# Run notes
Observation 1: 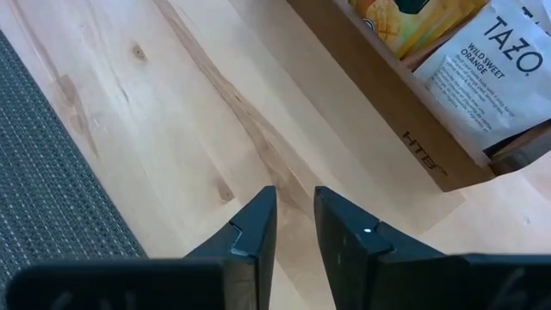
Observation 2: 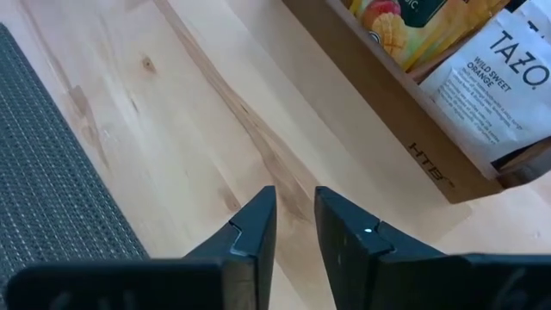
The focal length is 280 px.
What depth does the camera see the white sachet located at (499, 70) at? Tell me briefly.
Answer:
It's 151 mm away.
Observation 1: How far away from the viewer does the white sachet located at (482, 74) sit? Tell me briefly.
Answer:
155 mm.
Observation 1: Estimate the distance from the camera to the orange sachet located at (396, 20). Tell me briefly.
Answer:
Its depth is about 175 mm.
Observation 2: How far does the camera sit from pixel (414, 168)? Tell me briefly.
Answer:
205 mm.
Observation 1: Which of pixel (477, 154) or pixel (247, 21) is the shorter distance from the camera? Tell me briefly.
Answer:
Pixel (477, 154) is closest.
